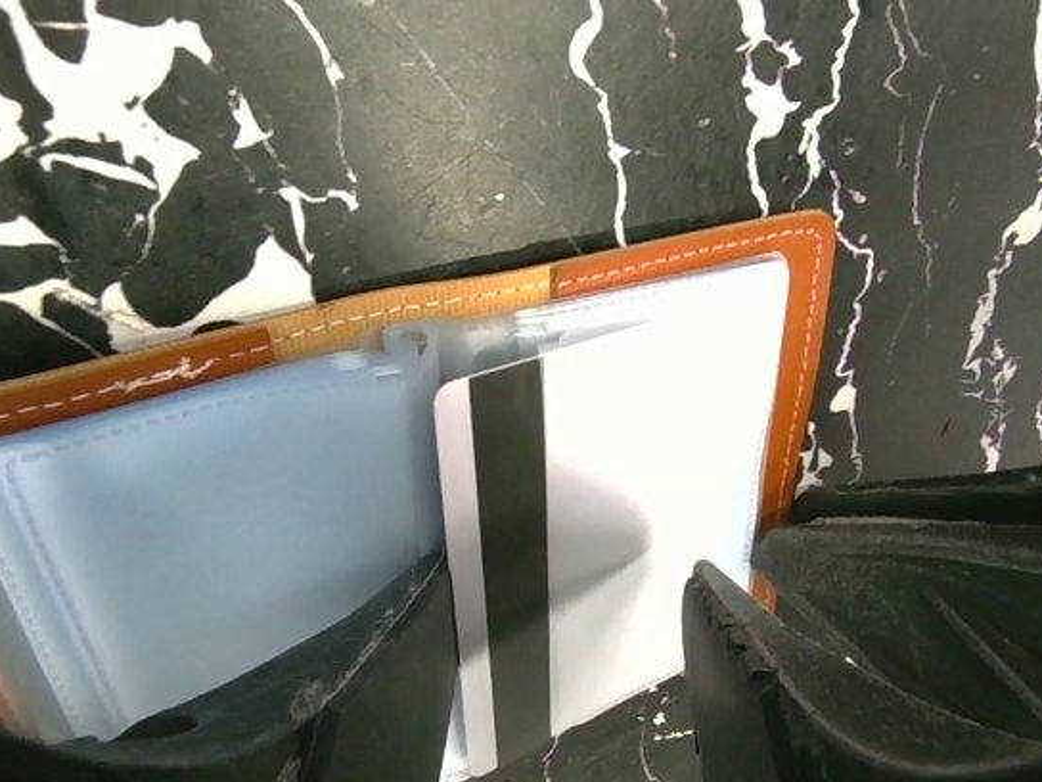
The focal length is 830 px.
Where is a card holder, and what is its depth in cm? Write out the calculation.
Location: (196, 518)
Edge pixels: (12, 604), (428, 417)
Span in the image = √((428 − 12)² + (604 − 417)²) = 456 px
True span ≈ 6.2 cm
Distance = focal length × true span ÷ span in the image = 830 × 6.2 ÷ 456 = 11.3 cm
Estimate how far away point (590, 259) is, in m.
0.13
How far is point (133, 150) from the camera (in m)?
0.10
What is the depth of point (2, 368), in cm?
10.7
